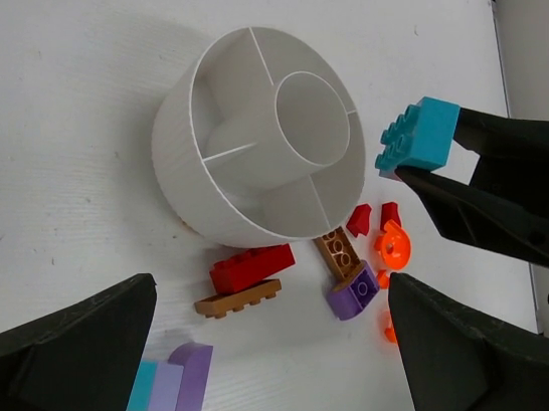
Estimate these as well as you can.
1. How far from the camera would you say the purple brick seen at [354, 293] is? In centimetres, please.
38.4 cm
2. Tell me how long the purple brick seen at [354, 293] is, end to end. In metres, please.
0.057 m
